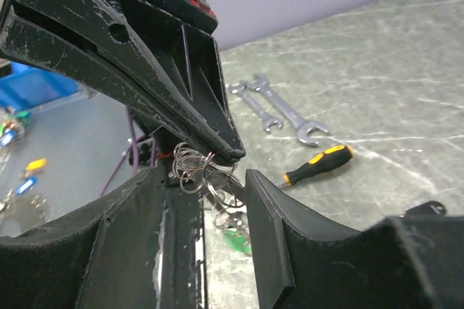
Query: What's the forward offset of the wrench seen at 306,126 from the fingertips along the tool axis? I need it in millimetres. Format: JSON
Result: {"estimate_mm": 261}
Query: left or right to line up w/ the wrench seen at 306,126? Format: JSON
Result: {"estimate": "right"}
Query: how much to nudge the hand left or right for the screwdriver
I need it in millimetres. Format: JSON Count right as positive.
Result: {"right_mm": 178}
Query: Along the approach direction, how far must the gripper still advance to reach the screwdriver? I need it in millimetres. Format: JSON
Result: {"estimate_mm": 175}
